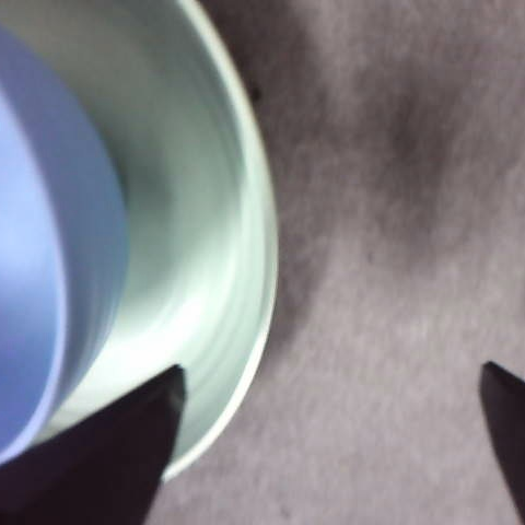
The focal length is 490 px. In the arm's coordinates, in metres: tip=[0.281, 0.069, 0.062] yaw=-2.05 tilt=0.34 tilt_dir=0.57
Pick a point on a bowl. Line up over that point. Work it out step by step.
Bowl: pixel (18, 273)
Spot straight below the gripper: (369, 329)
Gap right in the image ≈ -0.122 m
Gap up in the image ≈ 0.012 m
Image right, in the arm's axes = (cos(yaw), sin(yaw)) = (cos(-2.05), sin(-2.05)) = (-0.461, -0.887)
Image up, in the arm's axes = (-sin(yaw), cos(yaw)) = (0.887, -0.461)
Move = gap right · image right + gap up · image up = -0.122 · (-0.461, -0.887) + 0.012 · (0.887, -0.461) = (0.067, 0.103) m
New position = tip + move = (0.281, 0.069) + (0.067, 0.103) = (0.348, 0.172) m
Length of the move = √(0.067² + 0.103²) = 0.123 m
Lined up already (within 0.02 m)? 0.123 ≥ 0.02, so no
